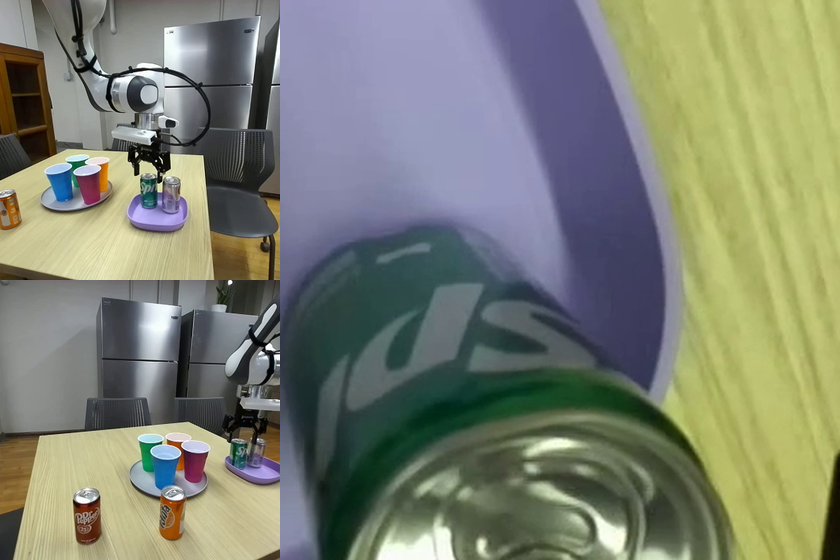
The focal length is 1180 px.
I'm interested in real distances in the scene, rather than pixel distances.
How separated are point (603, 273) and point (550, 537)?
10.1cm

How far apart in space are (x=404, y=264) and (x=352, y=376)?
0.038 meters

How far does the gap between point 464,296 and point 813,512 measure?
0.422ft

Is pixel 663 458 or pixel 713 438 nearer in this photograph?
pixel 663 458

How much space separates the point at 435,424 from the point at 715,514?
0.128ft

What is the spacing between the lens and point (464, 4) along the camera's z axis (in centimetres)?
24.3

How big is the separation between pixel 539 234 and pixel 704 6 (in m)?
0.056

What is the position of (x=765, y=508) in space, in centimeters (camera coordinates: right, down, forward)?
(4.6, 5.4, 29.0)

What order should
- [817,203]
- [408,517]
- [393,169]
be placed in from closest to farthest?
[408,517] → [393,169] → [817,203]

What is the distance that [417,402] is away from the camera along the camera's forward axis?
6.63 inches

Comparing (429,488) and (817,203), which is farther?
(817,203)

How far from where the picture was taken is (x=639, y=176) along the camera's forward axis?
234mm

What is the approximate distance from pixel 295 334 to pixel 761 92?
11.0 cm

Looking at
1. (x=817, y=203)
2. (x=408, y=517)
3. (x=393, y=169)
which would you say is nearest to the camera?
(x=408, y=517)

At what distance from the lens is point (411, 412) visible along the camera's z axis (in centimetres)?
16.7

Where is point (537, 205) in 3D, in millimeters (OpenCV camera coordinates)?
(-5, -15, 256)

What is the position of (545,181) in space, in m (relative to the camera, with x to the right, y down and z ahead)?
(-0.004, -0.020, 0.254)

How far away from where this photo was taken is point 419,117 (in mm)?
246

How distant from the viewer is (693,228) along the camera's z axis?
0.269 m

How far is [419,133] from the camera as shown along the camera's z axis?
247 millimetres

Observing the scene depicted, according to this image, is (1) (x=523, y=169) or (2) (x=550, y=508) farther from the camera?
(1) (x=523, y=169)

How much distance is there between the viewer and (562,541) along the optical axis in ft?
0.523

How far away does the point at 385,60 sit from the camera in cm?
24.2
